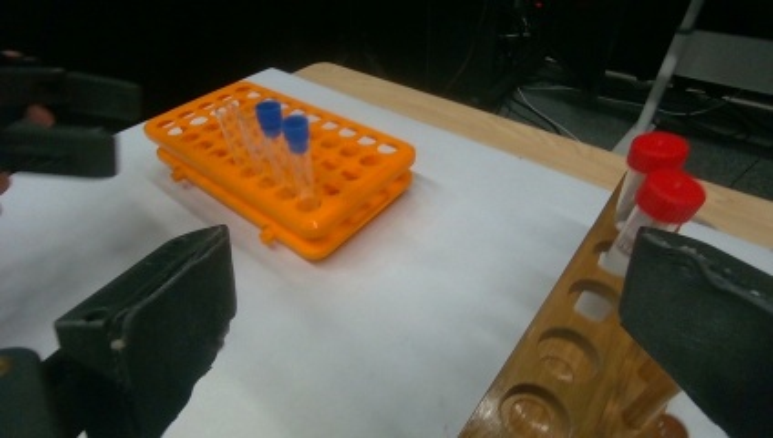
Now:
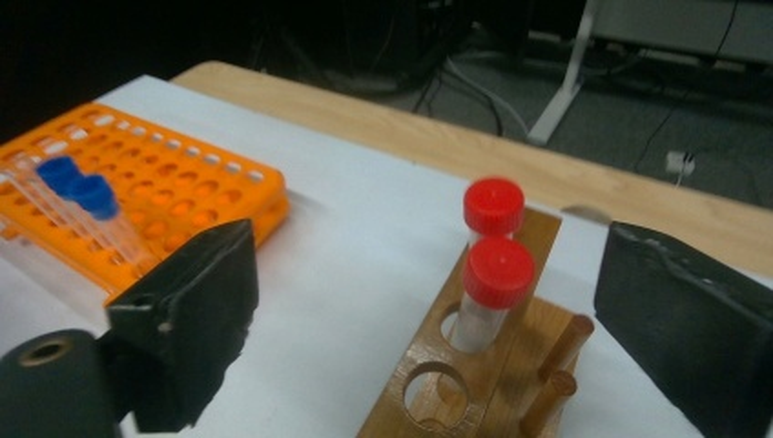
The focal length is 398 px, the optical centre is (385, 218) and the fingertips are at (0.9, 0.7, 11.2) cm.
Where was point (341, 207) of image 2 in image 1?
[456, 186]
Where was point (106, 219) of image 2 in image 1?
[298, 153]
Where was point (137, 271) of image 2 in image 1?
[304, 206]
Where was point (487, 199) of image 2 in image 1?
[654, 146]
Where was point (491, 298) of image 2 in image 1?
[669, 211]
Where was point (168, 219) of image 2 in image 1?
[319, 172]
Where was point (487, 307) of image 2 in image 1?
[660, 223]
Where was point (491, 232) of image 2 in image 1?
[660, 169]
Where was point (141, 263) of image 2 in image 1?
[304, 200]
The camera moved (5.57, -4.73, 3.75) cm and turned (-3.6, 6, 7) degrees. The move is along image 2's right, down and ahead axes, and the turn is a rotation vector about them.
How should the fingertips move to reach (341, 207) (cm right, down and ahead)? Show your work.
In image 1: (456, 186)
Lens distortion: small
Corrected for the turn = (456, 186) rotated by (3.6, -6, -7) degrees = (408, 155)
Parallax in x = 408 - 341 = 67 px
Pixels from centre = 408 - 385 = 23 px
Depth = (focal length · move right - pixels from centre · move ahead) / parallax = (398 · 5.57 - 23 · 3.75) / 67 = (2216.86 - 86.25) / 67 = 2130.61 / 67 = 31.8 cm
Right of the camera = (x - centre x) · depth / focal length = (341 - 385) · 31.8 / 398 = -3.5 cm
Down from the camera = (y - centre y) · depth / focal length = (207 - 218) · 31.8 / 398 = -0.9 cm
From the fingertips = (right, down, depth) - fingertips = (-3.5, -0.9, 31.8) - (0.9, 0.7, 11.2) = (-4.4, -1.6, 20.6) cm
If I closed now, would that point be between the fingertips? no
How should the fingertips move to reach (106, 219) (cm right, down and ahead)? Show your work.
In image 1: (298, 153)
Lens distortion: small
Corrected for the turn = (298, 153) rotated by (3.6, -6, -7) degrees = (243, 139)
Parallax in x = 243 - 106 = 137 px
Pixels from centre = 243 - 385 = -142 px
Depth = (focal length · move right - pixels from centre · move ahead) / parallax = (398 · 5.57 - (-142) · 3.75) / 137 = (2216.86 - (-532.5)) / 137 = 2749.36 / 137 = 20.1 cm
Right of the camera ≈ -14.3 cm
Down from the camera ≈ 0.1 cm
From the fingertips = (right, down, depth) - fingertips = (-14.3, 0.1, 20.1) - (0.9, 0.7, 11.2) = (-15.2, -0.6, 8.9) cm
If I closed now, would that point be between the fingertips? no
